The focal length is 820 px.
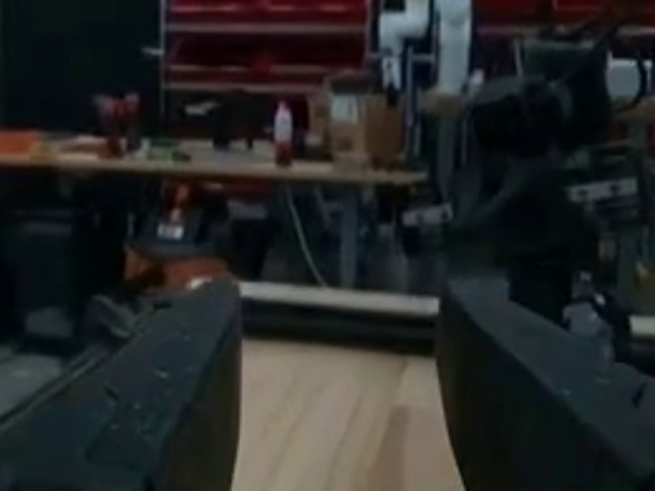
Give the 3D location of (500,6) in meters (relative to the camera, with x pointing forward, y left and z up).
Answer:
(3.386, -0.716, 1.003)

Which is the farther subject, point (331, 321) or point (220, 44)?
point (220, 44)

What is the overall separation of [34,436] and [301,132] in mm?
3064

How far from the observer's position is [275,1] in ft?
11.765

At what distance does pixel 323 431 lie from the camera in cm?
61.6

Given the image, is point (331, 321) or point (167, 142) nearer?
point (331, 321)

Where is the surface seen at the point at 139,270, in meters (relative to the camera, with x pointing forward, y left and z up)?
(2.852, 0.664, -0.085)

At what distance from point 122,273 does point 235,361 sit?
3.071 metres

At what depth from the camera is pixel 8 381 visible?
2744mm

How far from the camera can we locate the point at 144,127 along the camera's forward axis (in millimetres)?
3347

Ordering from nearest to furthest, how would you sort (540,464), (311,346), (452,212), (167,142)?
(540,464), (452,212), (311,346), (167,142)

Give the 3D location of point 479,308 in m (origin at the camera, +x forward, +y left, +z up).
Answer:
(0.094, -0.017, -0.007)

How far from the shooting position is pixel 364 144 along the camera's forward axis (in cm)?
284.9

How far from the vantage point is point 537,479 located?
7.9 cm

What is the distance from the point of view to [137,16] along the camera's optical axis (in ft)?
13.591

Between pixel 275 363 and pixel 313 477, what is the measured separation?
19.7cm

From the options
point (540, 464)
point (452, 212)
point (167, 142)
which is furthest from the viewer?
point (167, 142)

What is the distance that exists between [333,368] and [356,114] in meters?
2.203

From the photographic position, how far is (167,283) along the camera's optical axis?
280.4cm

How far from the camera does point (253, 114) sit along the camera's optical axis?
328.9 centimetres

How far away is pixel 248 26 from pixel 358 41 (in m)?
0.503

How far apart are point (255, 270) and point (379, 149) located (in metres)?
0.676

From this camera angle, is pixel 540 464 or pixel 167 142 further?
pixel 167 142
